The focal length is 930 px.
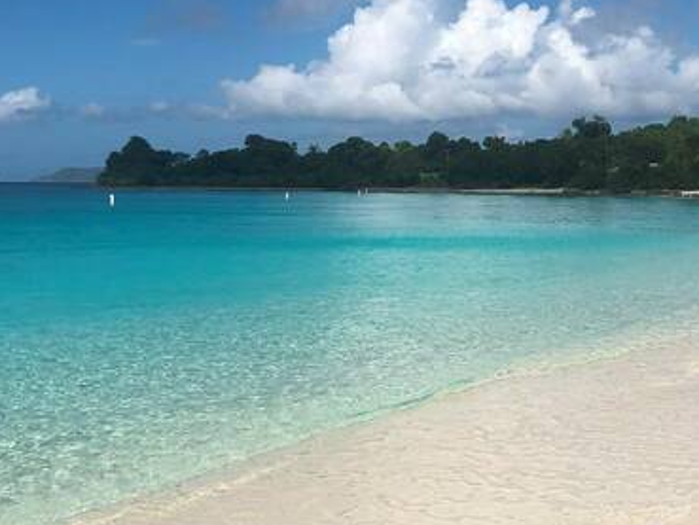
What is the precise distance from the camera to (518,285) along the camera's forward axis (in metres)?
25.1

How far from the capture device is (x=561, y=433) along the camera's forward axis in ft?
31.7

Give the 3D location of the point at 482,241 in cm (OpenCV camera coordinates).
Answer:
(658, -103, 4572)

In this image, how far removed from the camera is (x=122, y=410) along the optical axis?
1139 cm

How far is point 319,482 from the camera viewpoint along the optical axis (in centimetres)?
837

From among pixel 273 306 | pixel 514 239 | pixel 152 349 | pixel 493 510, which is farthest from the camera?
pixel 514 239

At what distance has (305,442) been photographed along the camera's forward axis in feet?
32.3

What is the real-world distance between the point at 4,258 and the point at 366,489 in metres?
32.3

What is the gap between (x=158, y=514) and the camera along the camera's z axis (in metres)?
7.68

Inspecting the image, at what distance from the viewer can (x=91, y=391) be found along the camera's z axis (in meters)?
12.5

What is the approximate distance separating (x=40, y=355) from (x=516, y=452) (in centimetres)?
923

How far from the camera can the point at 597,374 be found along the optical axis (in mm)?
12795

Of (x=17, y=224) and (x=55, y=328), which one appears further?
(x=17, y=224)

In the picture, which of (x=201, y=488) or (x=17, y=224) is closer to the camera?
(x=201, y=488)

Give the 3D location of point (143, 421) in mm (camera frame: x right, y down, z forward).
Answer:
(-2339, 1808, 10814)

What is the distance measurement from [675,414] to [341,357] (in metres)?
5.88

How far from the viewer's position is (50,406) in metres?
11.7

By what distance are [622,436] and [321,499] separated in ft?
11.1

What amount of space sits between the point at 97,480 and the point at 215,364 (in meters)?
5.53

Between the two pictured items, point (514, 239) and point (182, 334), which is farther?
point (514, 239)

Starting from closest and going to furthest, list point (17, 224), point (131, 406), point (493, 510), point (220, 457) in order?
point (493, 510)
point (220, 457)
point (131, 406)
point (17, 224)

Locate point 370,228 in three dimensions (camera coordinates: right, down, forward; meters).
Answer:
(1.41, -2.25, 61.29)

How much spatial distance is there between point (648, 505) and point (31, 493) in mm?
5273
